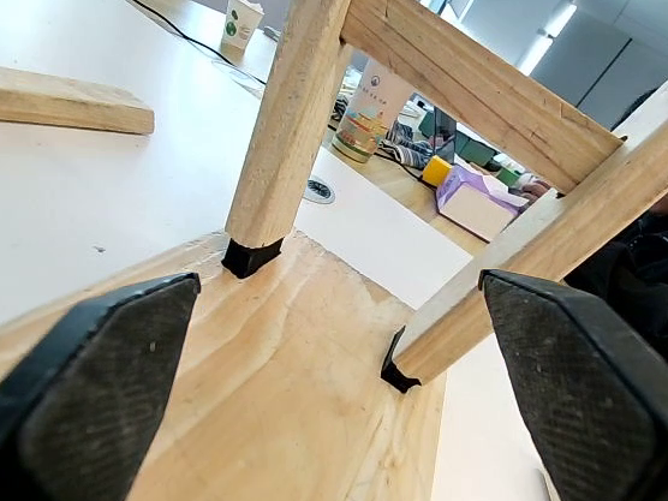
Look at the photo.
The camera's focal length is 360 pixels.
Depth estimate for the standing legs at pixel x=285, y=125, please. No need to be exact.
It's roughly 6 inches from the lens.
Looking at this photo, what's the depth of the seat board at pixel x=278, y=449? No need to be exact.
About 5 inches.
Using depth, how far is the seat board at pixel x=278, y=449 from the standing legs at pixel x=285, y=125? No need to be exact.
About 5 inches, straight-line.
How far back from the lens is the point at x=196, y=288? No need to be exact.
That's 4 inches.
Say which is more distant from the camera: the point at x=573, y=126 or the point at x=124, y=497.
The point at x=573, y=126 is further away.
